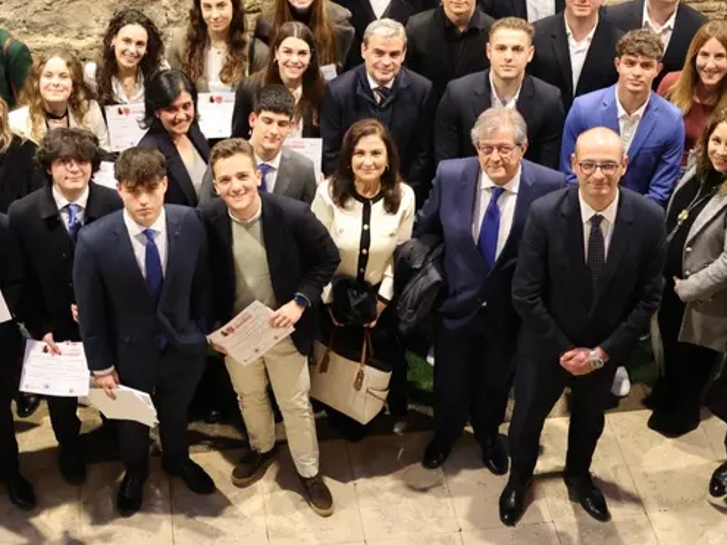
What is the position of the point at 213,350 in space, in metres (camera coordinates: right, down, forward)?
(-0.67, 0.35, 5.16)

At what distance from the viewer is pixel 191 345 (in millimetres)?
4749

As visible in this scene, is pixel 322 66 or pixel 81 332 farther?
pixel 322 66

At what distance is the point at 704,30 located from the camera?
17.9ft

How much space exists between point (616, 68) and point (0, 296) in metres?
3.21

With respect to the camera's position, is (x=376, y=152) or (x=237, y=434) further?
(x=237, y=434)

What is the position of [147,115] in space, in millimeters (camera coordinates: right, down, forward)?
(-1009, -735, 5338)

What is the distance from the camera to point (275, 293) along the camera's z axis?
482cm

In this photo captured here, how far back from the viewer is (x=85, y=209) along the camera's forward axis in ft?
15.8

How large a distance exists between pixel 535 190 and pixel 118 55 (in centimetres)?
215

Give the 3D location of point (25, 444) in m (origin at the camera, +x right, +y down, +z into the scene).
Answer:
(-1.66, 0.85, 5.62)

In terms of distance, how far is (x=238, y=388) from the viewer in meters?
5.14

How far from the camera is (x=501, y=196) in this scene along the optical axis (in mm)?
4895

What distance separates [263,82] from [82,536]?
2.29m

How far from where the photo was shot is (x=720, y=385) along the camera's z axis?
591 cm

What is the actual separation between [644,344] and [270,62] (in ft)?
8.39

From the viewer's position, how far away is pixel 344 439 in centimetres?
572

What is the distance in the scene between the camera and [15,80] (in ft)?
19.4

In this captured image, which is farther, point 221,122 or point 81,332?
point 221,122

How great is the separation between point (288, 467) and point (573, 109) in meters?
2.18

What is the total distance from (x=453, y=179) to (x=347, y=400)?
112 centimetres
